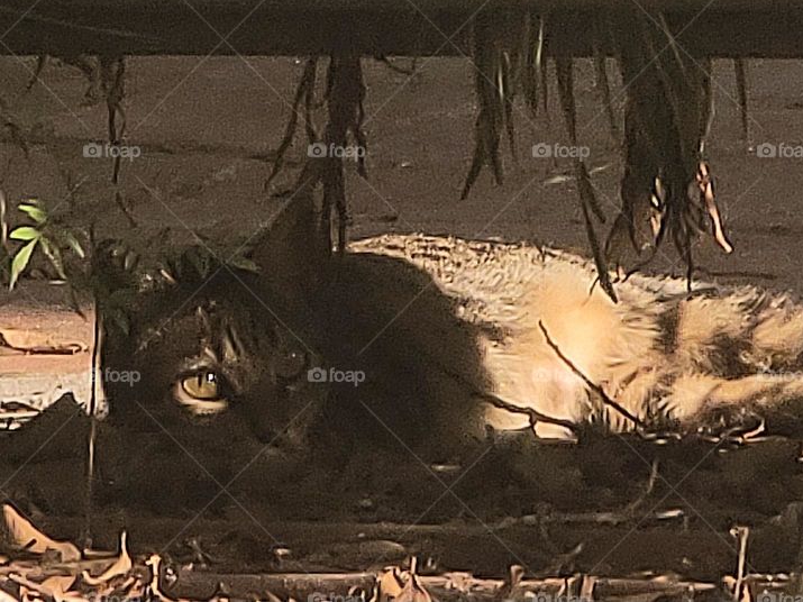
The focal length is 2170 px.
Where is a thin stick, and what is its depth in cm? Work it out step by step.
Pixel: (512, 407)
Edges: (439, 366), (580, 434)
Span in pixels = sqrt((580 - 439)^2 + (434 - 366)^2) = 157 px
Actual span ≈ 7.3 cm
Depth = focal length * actual span / span in pixels = 2170 * 7.3 / 157 = 100.9 cm
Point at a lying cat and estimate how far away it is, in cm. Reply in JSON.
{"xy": [462, 358], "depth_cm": 102.6}
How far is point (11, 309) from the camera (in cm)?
102.5
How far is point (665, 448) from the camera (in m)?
1.017
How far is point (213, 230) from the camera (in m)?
1.022
